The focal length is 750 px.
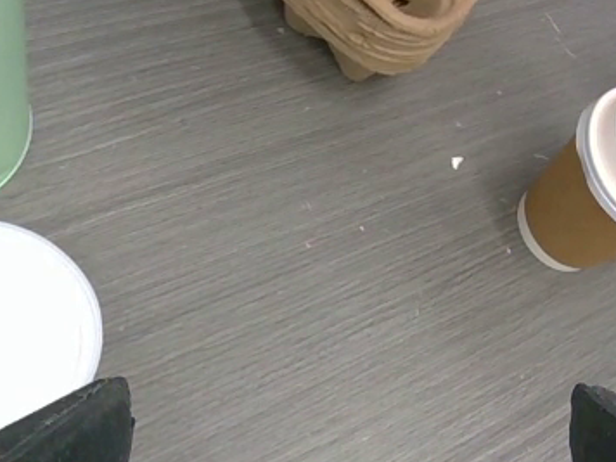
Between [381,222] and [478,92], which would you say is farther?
[478,92]

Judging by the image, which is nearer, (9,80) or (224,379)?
(9,80)

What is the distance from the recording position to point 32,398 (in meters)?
0.29

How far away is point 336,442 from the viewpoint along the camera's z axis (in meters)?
0.37

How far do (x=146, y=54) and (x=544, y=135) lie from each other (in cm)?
25.4

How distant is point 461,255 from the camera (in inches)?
17.13

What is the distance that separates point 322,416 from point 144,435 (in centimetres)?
8.8

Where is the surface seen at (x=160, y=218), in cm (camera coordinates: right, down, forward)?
(-7.4, -0.5, 38.9)

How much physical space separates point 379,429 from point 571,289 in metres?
0.16

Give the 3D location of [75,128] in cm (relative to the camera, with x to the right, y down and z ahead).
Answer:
(-11.7, -5.1, 39.5)

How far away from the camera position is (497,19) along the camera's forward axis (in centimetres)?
51.9

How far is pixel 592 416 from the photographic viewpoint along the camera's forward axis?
0.13 metres

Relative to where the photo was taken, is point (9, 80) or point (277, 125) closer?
point (9, 80)

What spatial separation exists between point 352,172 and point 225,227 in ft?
0.28

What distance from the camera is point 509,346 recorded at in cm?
42.0

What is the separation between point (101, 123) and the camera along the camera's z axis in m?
0.40

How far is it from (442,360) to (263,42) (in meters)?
0.21

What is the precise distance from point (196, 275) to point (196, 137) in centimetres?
7.9

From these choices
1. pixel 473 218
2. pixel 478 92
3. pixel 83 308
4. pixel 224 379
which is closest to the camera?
pixel 83 308

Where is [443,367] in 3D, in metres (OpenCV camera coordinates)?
(0.075, 0.075, 0.404)

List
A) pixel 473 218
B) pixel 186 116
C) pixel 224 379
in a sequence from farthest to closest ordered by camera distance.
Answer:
pixel 473 218 → pixel 186 116 → pixel 224 379

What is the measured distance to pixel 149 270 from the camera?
377 millimetres

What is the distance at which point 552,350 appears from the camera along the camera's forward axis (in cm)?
42.9
